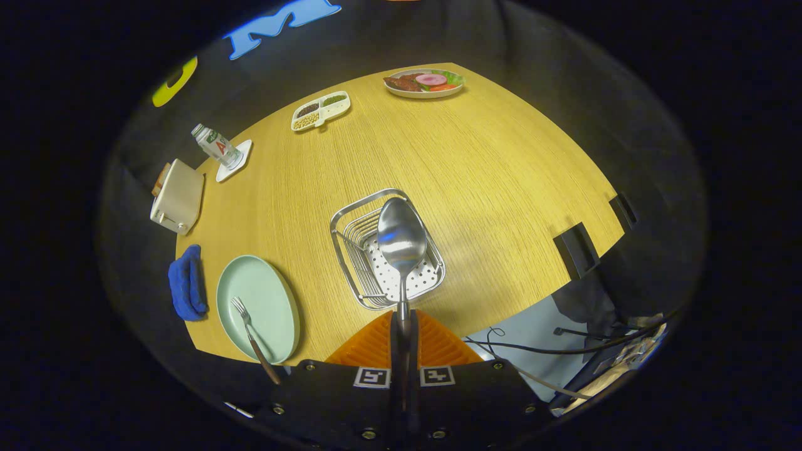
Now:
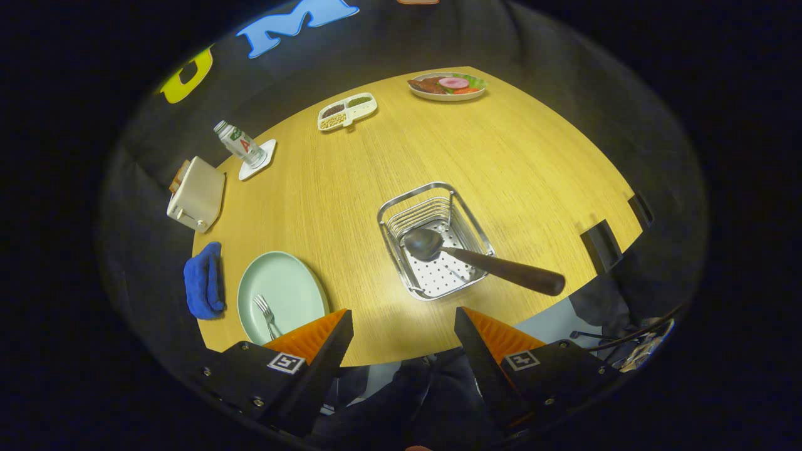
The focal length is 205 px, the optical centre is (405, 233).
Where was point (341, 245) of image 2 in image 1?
[308, 248]
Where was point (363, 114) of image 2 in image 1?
[336, 113]
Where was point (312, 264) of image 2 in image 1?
[282, 267]
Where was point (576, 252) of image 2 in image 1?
[547, 256]
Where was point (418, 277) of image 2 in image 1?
[380, 281]
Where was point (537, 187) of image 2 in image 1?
[508, 188]
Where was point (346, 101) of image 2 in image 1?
[321, 100]
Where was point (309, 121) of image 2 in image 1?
[284, 121]
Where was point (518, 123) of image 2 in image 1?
[494, 121]
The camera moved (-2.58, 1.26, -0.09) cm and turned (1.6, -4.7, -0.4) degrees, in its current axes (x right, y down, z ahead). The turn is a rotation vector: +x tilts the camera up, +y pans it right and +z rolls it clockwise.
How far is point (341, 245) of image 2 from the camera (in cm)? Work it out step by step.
Same point in image 1: (308, 248)
Lens distortion: too large to triangulate
Depth by eye ~ 28.3 cm
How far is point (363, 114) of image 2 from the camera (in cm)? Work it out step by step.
Same point in image 1: (336, 113)
Lens distortion: too large to triangulate
Depth by eye ~ 38.6 cm
